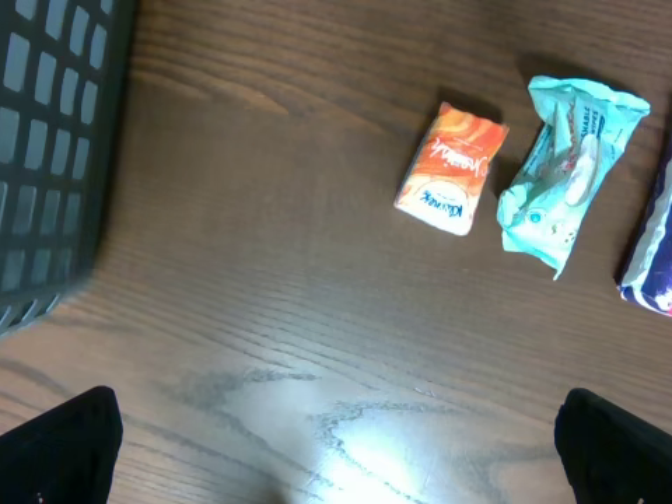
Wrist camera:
In the plane at right angles to the fingers, the tool must move to align with the teal wrapper packet @ (590, 114) by 15.2 centimeters to the right and 2.8 centimeters up.
Relative to the end effector, the little orange packet @ (443, 182) falls on the right.
The little orange packet @ (443, 182) appears at a camera distance of 28.5 centimeters.
